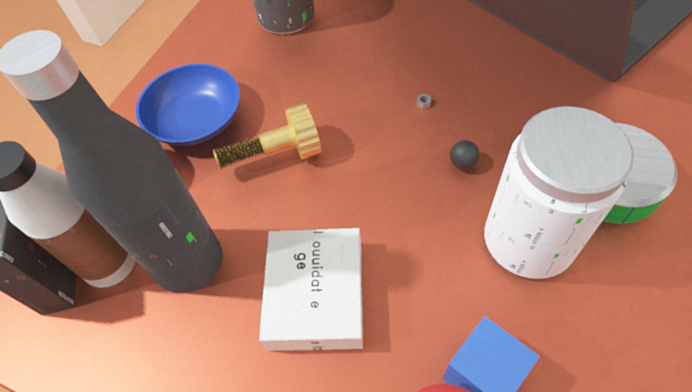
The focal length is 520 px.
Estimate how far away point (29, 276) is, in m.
0.369
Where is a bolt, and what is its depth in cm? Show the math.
Pixel: (277, 140)
Endpoints: (216, 160), (315, 127)
Span in pixels = √((315 − 216)² + (160 − 127)²) = 104 px
Real span ≈ 9.1 cm
Distance from the camera = focal length × real span ÷ span in pixels = 520 × 9.1 ÷ 104 = 45.5 cm
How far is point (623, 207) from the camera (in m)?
0.406
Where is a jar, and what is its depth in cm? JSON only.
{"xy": [556, 189], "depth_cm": 30.9}
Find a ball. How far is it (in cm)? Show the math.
Pixel: (464, 154)
Endpoints: (450, 154), (479, 154)
Span in pixels = 479 − 450 = 29 px
Real span ≈ 2.5 cm
Distance from the camera = focal length × real span ÷ span in pixels = 520 × 2.5 ÷ 29 = 44.8 cm
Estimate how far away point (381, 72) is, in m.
0.541
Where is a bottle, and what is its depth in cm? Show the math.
Pixel: (115, 167)
Endpoints: (73, 195), (143, 129)
Span in pixels = √((143 − 73)² + (195 − 129)²) = 96 px
Real span ≈ 5.6 cm
Distance from the camera = focal length × real span ÷ span in pixels = 520 × 5.6 ÷ 96 = 30.3 cm
